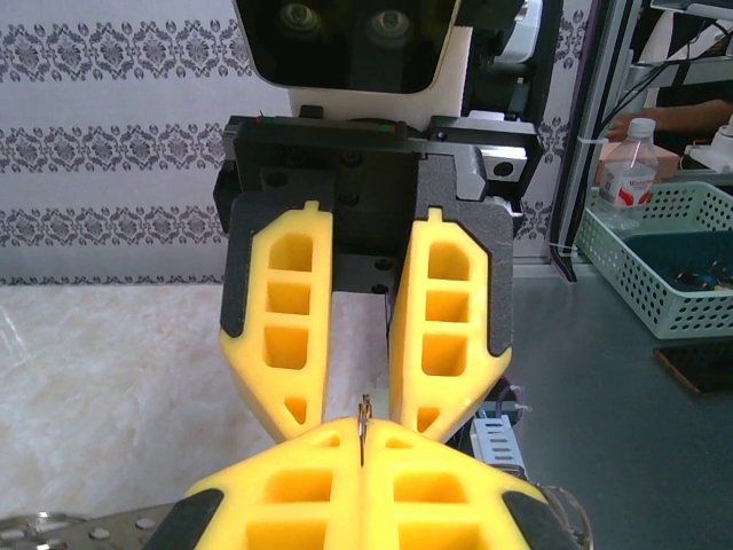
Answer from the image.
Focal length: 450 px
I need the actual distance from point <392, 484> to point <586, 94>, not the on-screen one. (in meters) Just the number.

0.690

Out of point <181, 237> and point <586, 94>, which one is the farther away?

point <181, 237>

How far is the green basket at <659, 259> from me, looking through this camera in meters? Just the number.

0.694

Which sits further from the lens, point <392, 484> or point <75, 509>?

point <75, 509>

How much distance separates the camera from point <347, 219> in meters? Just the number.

0.147

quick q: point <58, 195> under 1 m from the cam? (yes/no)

Yes

